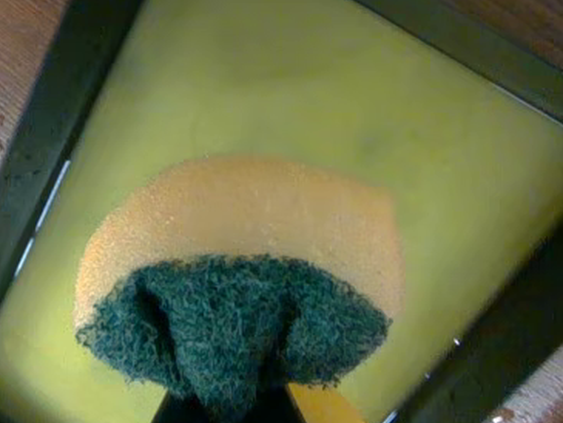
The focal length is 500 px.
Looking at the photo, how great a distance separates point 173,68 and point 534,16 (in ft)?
0.424

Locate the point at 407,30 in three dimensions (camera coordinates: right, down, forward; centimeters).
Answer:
(4.3, -6.2, 17.4)

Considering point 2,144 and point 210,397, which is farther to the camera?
point 2,144

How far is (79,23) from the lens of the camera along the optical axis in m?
0.162

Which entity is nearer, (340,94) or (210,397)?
(210,397)

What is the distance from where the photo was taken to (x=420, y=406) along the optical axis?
0.206 meters

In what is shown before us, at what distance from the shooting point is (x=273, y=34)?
18.4 cm

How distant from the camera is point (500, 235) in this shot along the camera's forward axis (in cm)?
19.2

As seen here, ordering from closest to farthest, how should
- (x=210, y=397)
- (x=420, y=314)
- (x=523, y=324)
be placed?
(x=210, y=397), (x=523, y=324), (x=420, y=314)

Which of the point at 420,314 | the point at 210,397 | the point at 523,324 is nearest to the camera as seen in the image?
the point at 210,397

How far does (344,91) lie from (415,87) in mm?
25

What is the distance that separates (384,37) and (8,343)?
0.219m

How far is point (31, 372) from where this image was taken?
23.9 cm

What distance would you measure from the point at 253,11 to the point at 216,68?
25 millimetres

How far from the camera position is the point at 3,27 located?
7.91 inches

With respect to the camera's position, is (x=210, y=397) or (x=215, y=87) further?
(x=215, y=87)

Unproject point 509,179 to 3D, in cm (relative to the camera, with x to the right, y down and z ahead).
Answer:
(8.1, -1.2, 18.6)

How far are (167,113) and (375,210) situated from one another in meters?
0.090

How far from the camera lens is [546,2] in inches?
6.82

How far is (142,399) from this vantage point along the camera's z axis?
0.769 ft

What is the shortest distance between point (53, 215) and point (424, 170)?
0.157 m

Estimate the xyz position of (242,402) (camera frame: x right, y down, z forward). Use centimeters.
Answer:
(-0.6, 2.6, 7.0)

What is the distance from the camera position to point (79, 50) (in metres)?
0.170
